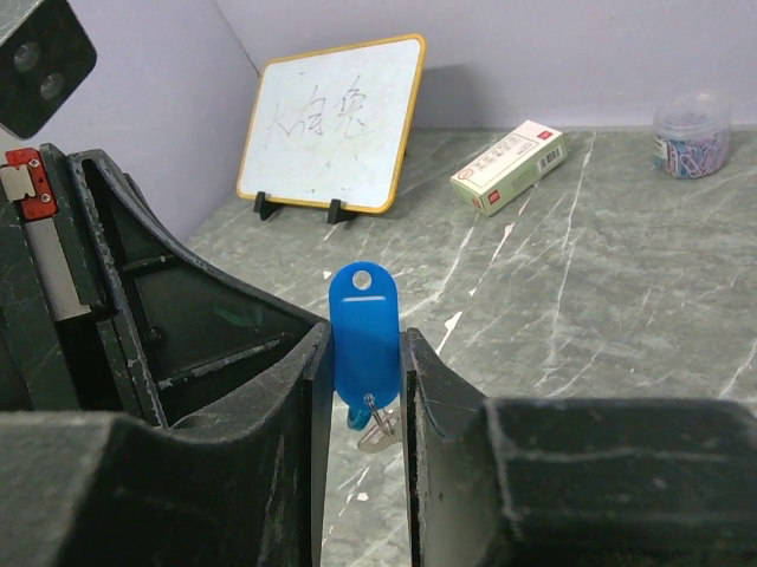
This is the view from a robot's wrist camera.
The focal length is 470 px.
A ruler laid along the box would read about 4.7in.
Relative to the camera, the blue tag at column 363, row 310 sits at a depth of 5.8in.
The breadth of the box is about 2.4in.
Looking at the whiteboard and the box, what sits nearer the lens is the box.
